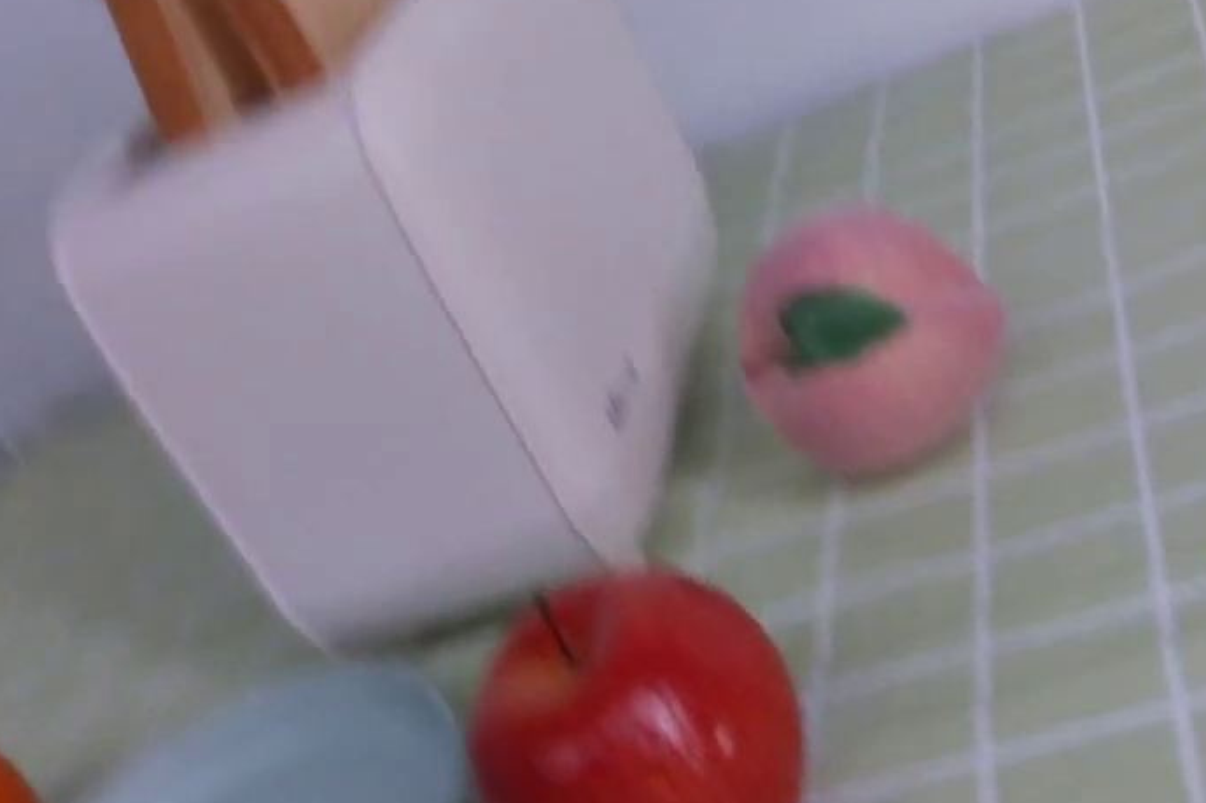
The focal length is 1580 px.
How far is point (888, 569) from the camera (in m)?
0.456
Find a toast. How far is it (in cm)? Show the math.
Position in the image: (196, 69)
Edge pixels: (122, 41), (218, 3)
Apparent size = √((218 − 122)² + (41 − 3)²) = 103 px
Physical size ≈ 2.9 cm
Distance from the camera = focal length × physical size ÷ apparent size = 1580 × 2.9 ÷ 103 = 44.5 cm
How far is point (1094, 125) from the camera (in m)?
0.620
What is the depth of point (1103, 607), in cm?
40.2
